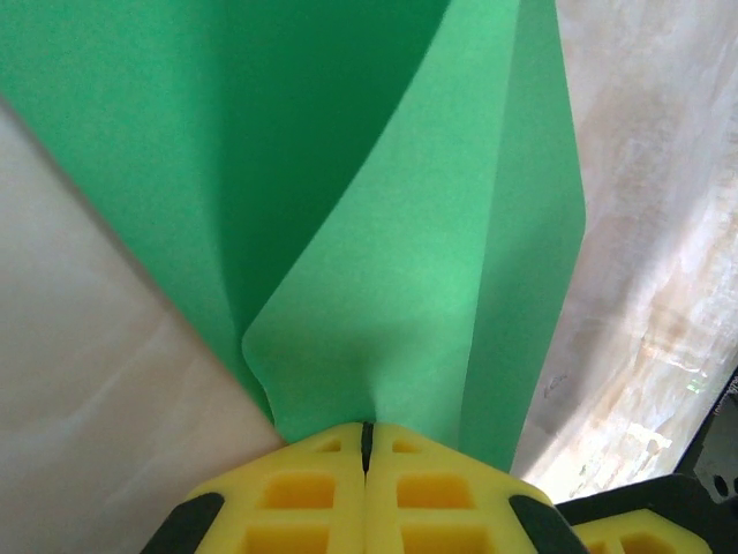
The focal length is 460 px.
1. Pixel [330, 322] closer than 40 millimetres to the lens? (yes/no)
no
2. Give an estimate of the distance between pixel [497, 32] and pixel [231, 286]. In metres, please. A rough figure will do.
0.07 metres
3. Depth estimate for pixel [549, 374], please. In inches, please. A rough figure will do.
6 inches
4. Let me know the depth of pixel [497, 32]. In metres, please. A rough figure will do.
0.08 metres
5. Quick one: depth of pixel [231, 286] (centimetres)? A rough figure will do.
7 centimetres
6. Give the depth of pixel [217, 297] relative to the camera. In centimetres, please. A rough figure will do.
6 centimetres
